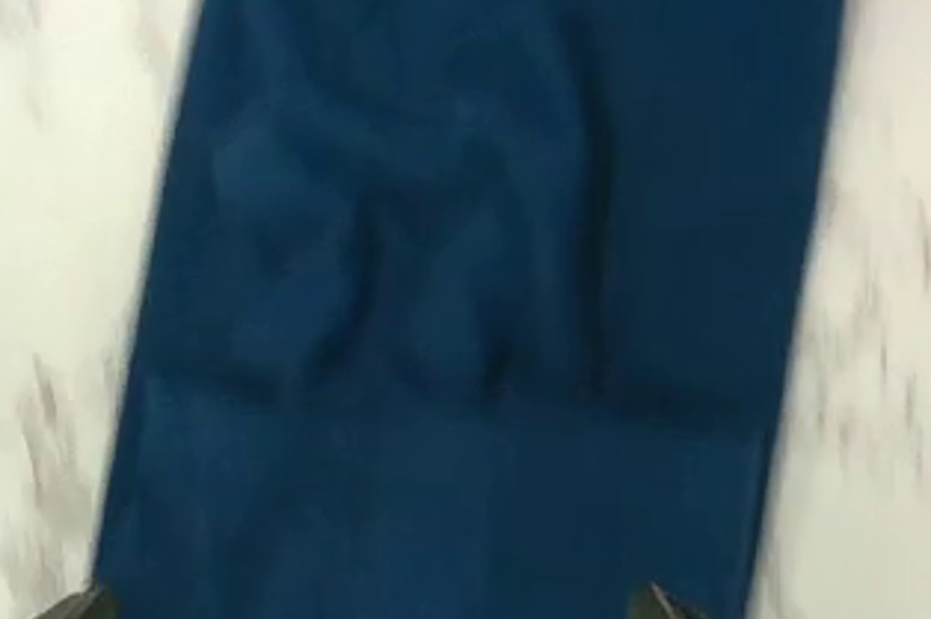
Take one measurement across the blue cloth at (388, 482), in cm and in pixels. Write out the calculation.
Actual size: about 22.6 cm
Endpoints: (119, 439), (755, 542)
Size in pixels = sqrt((755 - 119)^2 + (542 - 439)^2) = 644 px
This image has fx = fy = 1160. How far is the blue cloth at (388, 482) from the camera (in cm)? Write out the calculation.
Depth = focal length * actual size / size in pixels = 1160 * 22.6 / 644 = 40.7 cm
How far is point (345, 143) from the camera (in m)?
0.411
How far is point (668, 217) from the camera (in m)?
0.373
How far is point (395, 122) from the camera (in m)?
0.410
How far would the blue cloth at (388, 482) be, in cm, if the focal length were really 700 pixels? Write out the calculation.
Depth = focal length * actual size / size in pixels = 700 * 22.6 / 644 = 24.6 cm
